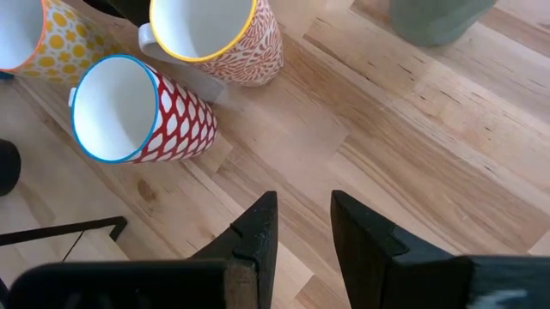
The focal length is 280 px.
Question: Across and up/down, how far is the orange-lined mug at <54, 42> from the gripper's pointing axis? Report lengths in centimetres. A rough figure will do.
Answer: left: 21 centimetres; up: 6 centimetres

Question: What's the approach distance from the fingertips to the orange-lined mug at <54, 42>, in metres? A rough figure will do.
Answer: about 0.17 metres

